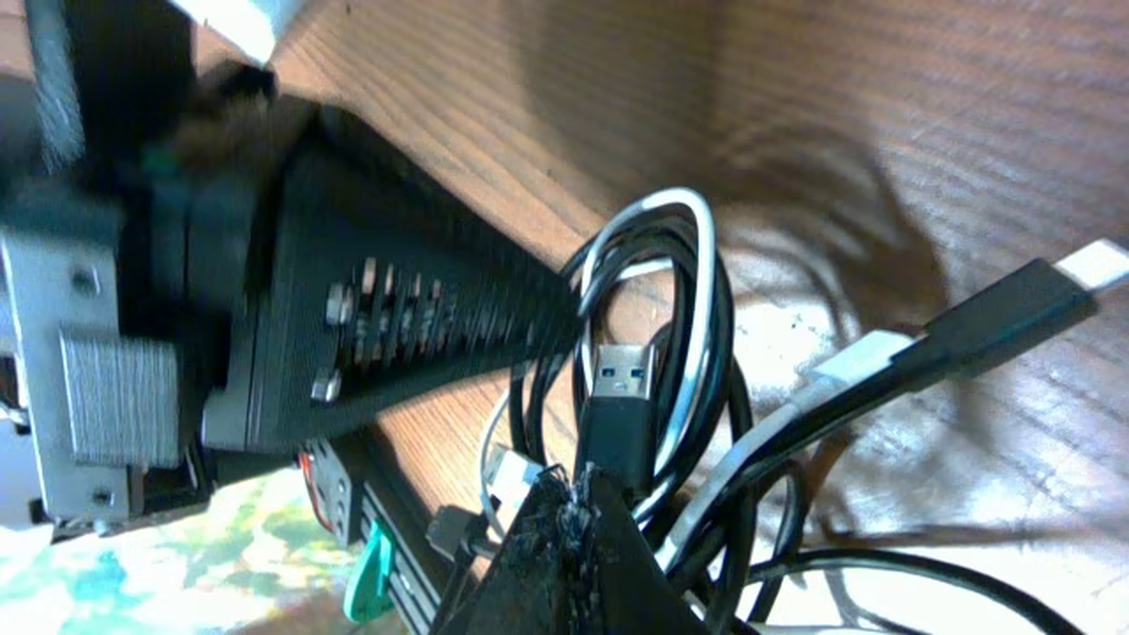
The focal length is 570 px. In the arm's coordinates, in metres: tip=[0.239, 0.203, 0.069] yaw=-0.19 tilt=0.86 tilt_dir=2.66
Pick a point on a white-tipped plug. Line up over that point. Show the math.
White-tipped plug: pixel (1092, 267)
Spot straight below the gripper: (633, 487)
Error right in the image: about 0.052 m
Error up in the image: about 0.042 m
Image right, in the arm's axes = (cos(yaw), sin(yaw)) = (cos(-0.19), sin(-0.19)) = (0.982, -0.189)
Image up, in the arm's axes = (-sin(yaw), cos(yaw)) = (0.189, 0.982)
Move = error right * image right + error up * image up = 0.052 * (0.982, -0.189) + 0.042 * (0.189, 0.982) = (0.059, 0.031) m
New position = tip + move = (0.239, 0.203) + (0.059, 0.031) = (0.298, 0.234) m
Length of the move = sqrt(0.059^2 + 0.031^2) = 0.067 m
Already lined up (within 0.02 m)? 0.067 >= 0.02, so no
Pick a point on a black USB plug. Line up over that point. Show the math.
Black USB plug: pixel (616, 381)
Spot straight below the gripper: (633, 487)
Error right in the image: about -0.011 m
Error up in the image: about 0.016 m
Image right, in the arm's axes = (cos(yaw), sin(yaw)) = (cos(-0.19), sin(-0.19)) = (0.982, -0.189)
Image up, in the arm's axes = (-sin(yaw), cos(yaw)) = (0.189, 0.982)
Move = error right * image right + error up * image up = -0.011 * (0.982, -0.189) + 0.016 * (0.189, 0.982) = (-0.008, 0.018) m
New position = tip + move = (0.239, 0.203) + (-0.008, 0.018) = (0.231, 0.221) m
Length of the move = sqrt((-0.008)^2 + 0.018^2) = 0.01970 m
Already lined up (within 0.02 m)? 0.01970 < 0.02, so yes
